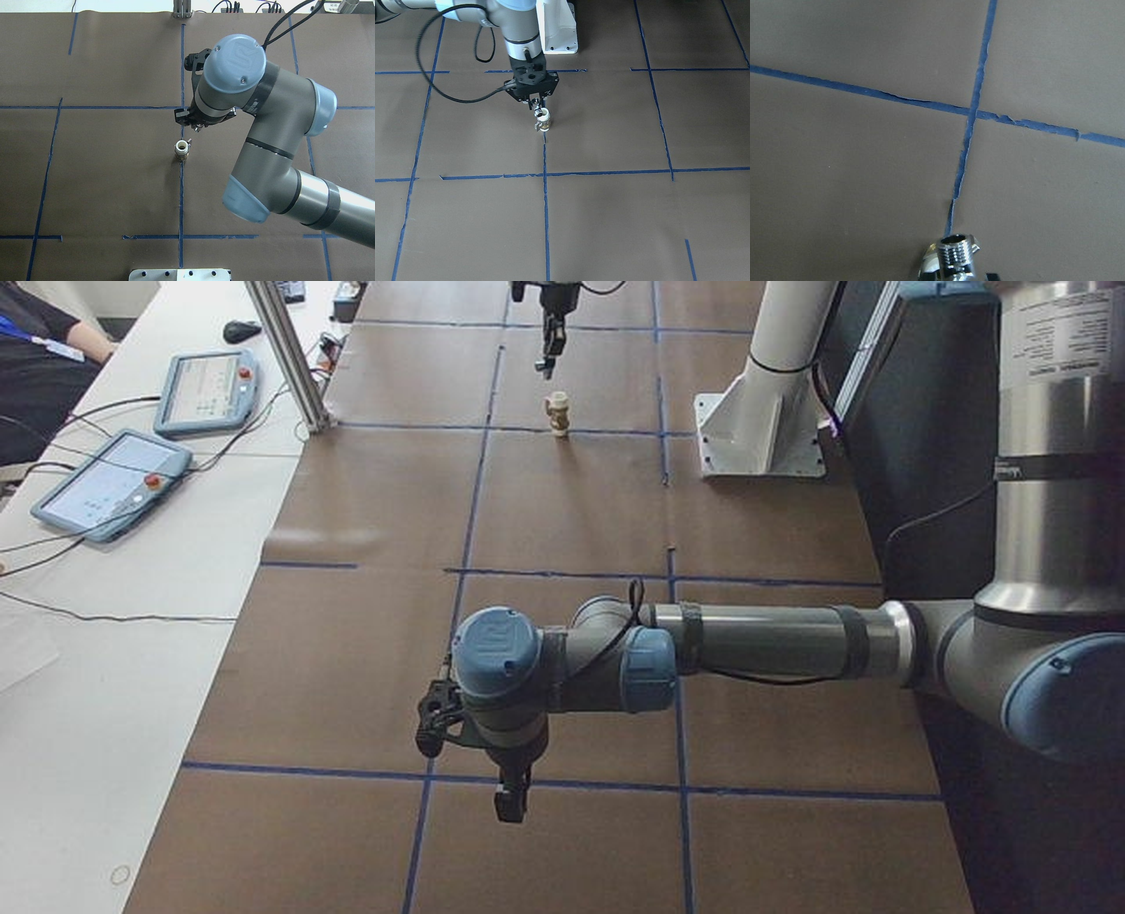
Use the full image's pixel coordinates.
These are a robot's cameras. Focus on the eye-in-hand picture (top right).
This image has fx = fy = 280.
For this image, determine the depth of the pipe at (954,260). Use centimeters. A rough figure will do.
19 centimeters.
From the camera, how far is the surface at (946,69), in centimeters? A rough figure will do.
35 centimeters.
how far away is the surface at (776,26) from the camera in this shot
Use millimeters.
366 millimeters.
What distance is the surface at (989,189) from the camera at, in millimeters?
324 millimeters.
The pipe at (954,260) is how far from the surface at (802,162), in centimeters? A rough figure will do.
24 centimeters.
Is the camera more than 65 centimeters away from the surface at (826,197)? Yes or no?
No.
